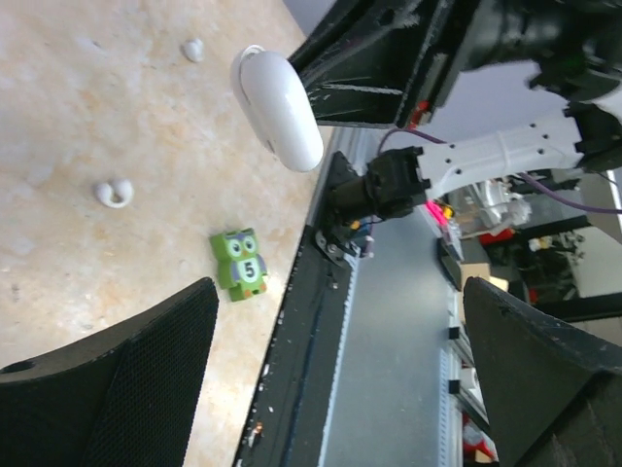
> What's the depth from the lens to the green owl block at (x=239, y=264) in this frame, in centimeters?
42.9 cm
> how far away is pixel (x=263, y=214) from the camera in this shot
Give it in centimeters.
50.9 cm
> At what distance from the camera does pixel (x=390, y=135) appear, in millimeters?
897 mm
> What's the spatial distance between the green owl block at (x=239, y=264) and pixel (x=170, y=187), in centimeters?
9.9 cm
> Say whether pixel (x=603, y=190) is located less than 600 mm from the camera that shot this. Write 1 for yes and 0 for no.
0
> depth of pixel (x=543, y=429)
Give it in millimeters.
87 mm
